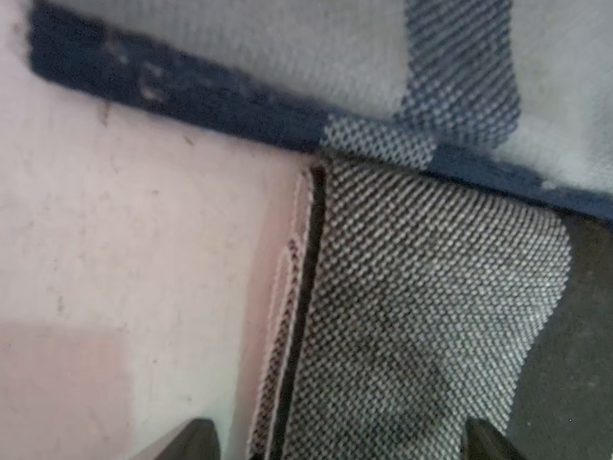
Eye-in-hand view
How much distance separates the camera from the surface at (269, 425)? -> About 8.8 centimeters.
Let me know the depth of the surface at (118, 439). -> About 9.1 centimeters.
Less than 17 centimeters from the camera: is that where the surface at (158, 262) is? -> Yes.
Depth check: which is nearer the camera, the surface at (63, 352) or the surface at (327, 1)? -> The surface at (327, 1).
